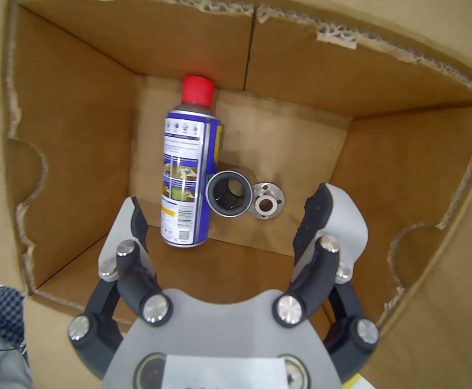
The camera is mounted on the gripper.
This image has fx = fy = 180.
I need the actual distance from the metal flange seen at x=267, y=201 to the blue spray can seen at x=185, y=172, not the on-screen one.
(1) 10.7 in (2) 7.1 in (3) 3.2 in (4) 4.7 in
(4)
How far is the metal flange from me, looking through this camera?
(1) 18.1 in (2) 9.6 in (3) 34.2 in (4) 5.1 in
(2)
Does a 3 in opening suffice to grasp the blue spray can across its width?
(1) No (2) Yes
(2)
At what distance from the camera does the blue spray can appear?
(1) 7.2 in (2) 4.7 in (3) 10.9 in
(1)
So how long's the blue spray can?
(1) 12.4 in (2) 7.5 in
(2)
